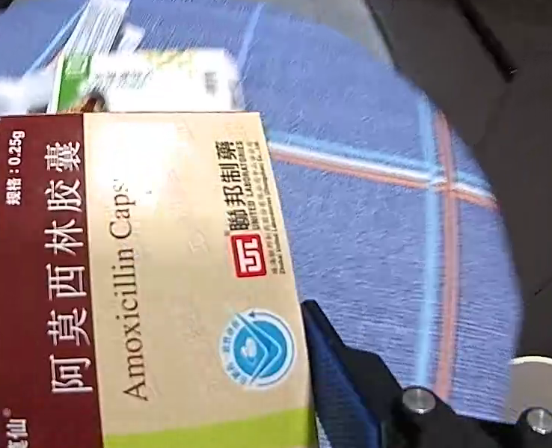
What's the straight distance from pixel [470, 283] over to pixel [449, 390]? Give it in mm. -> 67
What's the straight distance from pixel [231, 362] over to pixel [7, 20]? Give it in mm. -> 432
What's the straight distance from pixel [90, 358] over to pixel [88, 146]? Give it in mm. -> 51
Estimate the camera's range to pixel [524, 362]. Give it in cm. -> 33.4
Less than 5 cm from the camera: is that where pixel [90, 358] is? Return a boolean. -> false
